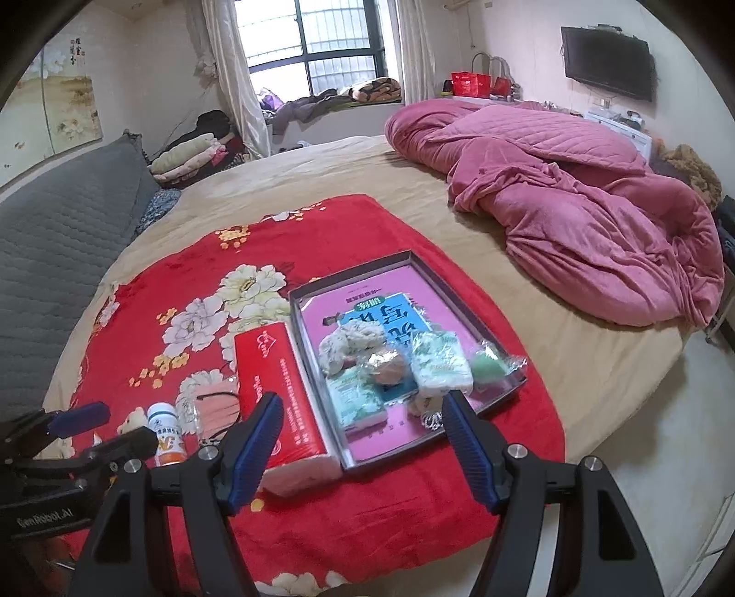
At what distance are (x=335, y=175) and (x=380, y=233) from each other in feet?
1.843

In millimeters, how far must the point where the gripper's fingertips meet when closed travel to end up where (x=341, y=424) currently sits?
174

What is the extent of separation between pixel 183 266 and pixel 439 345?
672mm

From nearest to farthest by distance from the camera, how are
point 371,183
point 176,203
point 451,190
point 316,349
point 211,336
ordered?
point 316,349 < point 211,336 < point 451,190 < point 371,183 < point 176,203

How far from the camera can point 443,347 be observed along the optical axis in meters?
0.295

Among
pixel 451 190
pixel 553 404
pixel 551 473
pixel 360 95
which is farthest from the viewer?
pixel 360 95

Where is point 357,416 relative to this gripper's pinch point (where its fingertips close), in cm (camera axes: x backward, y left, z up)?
(-15.7, 0.9, -6.4)

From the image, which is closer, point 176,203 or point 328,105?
point 176,203

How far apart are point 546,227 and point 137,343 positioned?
827mm

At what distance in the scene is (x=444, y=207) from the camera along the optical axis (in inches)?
27.23

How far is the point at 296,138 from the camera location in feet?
7.780

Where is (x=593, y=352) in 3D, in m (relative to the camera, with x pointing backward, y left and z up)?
(-0.323, -0.347, -0.049)

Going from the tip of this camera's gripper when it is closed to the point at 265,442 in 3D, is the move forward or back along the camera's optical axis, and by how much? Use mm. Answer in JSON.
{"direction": "back", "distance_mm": 37}

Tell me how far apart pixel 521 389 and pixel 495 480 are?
28.1cm

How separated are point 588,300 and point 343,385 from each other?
0.403 m

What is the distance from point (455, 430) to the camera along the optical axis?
0.097 metres

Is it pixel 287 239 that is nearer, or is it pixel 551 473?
pixel 551 473

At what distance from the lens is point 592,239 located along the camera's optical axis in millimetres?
352

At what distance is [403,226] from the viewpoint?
61.0 centimetres

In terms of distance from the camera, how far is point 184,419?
1.080 ft

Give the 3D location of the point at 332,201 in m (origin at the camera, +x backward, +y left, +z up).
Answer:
(-0.738, 0.091, 0.335)

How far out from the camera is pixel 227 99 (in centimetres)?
175.3

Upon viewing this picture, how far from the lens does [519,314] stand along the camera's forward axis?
1.294 ft

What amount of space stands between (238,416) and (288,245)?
1.358ft

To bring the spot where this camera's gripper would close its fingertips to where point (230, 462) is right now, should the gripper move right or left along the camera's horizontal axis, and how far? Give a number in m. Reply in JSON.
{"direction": "left", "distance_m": 0.042}

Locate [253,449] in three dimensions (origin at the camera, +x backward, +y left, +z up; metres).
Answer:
(-0.083, 0.037, -0.043)
